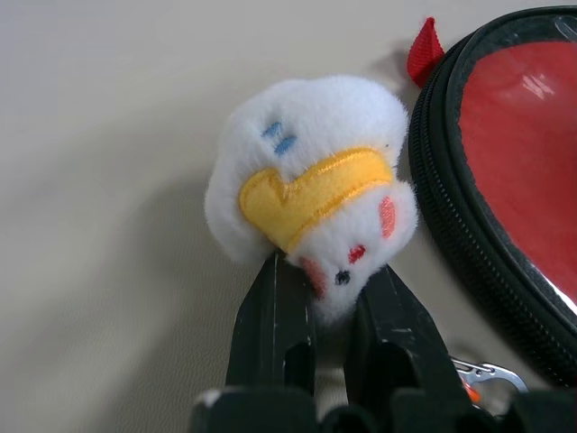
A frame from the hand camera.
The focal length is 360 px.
In this photo, of the spot at (443, 265) and the fluffy white-yellow zipper charm seen at (311, 203), the more distant one is the spot at (443, 265).
Weighing the spot at (499, 203) against the spot at (347, 248) for camera distance, the nearer is the spot at (347, 248).
Between the spot at (435, 59) and the spot at (279, 135), the more distant from the lens is the spot at (435, 59).
Judging by eye, the spot at (461, 162) is 114mm from the camera.
The distance separating the fluffy white-yellow zipper charm seen at (311, 203) and the spot at (416, 165) is roughly 71mm.
The spot at (416, 165) lies at roughly 123mm from the camera.
